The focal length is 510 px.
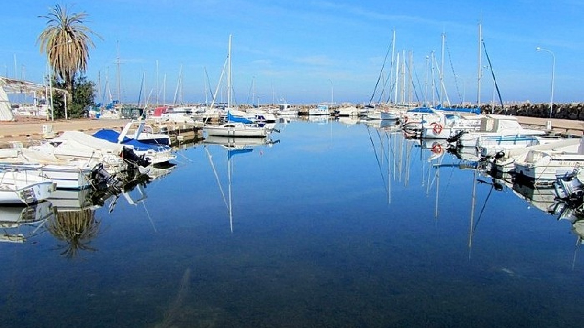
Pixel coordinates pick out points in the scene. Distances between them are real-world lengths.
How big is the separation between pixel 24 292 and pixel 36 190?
23.7 ft

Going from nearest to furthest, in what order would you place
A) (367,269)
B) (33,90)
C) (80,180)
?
(367,269)
(80,180)
(33,90)

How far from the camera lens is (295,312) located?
320 inches

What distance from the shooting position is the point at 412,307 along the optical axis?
8.38m

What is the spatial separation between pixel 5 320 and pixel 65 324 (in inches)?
36.8

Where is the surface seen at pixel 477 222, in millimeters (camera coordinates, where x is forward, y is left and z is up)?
(14852, -5454, -1717)

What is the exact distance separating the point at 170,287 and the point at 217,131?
36.4m

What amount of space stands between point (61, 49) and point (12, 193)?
31706 mm

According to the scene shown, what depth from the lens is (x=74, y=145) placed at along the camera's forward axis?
19.9 meters

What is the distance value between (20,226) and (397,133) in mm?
42641

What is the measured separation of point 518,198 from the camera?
1850cm

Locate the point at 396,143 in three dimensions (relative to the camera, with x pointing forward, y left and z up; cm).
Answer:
(4072, -842, 165)

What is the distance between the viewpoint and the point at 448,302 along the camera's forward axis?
28.3 ft

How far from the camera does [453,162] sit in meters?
29.1

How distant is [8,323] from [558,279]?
979 cm

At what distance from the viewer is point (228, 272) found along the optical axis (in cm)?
1007

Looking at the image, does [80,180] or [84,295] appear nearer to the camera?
[84,295]

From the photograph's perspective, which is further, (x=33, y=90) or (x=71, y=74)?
(x=71, y=74)

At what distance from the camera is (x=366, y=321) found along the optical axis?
7.86 meters

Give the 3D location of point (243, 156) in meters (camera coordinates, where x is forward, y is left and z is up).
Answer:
(31.91, 3.08, 0.45)

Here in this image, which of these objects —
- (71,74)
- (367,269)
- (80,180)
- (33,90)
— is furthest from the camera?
(71,74)

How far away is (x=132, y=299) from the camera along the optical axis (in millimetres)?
8633

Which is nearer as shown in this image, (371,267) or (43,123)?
(371,267)
